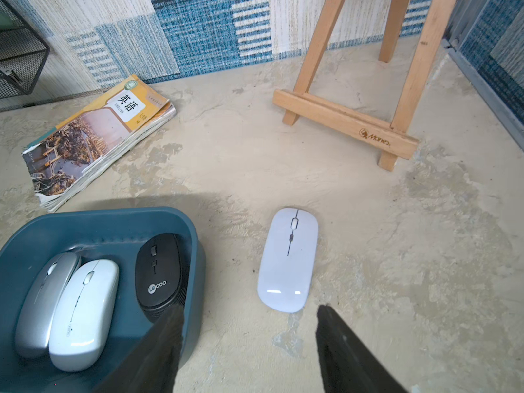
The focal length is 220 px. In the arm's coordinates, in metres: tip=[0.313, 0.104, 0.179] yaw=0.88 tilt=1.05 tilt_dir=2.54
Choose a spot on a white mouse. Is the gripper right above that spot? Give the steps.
White mouse: at (288, 260)
Where the gripper would land: (276, 338)
Error right in the picture: about 0.018 m
Error up in the picture: about 0.068 m
Picture right, in the arm's axes = (cos(yaw), sin(yaw)) = (cos(0.88), sin(0.88)) = (0.637, 0.771)
Picture up, in the arm's axes = (-sin(yaw), cos(yaw)) = (-0.771, 0.637)
Move = error right * picture right + error up * picture up = 0.018 * (0.637, 0.771) + 0.068 * (-0.771, 0.637) = (-0.041, 0.057) m
Goal = tip + move = (0.313, 0.104) + (-0.041, 0.057) = (0.272, 0.161) m
Distance to move = sqrt((-0.041)^2 + 0.057^2) = 0.070 m
Lined up (within 0.02 m)? 0.070 >= 0.02, so no
